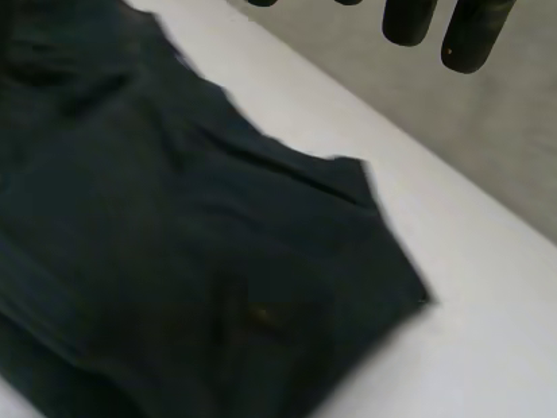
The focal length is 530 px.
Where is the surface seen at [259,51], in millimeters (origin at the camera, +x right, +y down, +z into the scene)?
(-27, -223, 745)

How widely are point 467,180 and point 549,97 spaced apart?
0.131 meters

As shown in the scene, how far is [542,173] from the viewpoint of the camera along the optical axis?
632 millimetres

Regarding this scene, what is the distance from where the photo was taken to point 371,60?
2.439 feet

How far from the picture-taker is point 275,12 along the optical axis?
2.729 ft

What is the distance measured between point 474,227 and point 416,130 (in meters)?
0.189

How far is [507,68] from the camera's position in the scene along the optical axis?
0.638 meters

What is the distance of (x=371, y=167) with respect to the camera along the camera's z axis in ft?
1.936

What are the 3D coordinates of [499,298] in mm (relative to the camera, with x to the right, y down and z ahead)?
(195, 79, 485)

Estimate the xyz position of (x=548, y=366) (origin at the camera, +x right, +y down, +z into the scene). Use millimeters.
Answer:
(215, 125, 441)

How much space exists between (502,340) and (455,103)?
343 millimetres

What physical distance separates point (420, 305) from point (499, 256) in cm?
17.5

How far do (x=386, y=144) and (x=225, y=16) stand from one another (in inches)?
13.51

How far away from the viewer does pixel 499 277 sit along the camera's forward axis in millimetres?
515

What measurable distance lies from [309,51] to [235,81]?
22.5 centimetres

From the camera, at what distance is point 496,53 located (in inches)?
25.27

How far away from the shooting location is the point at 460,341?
413mm

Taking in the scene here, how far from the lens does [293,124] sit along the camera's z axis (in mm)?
595
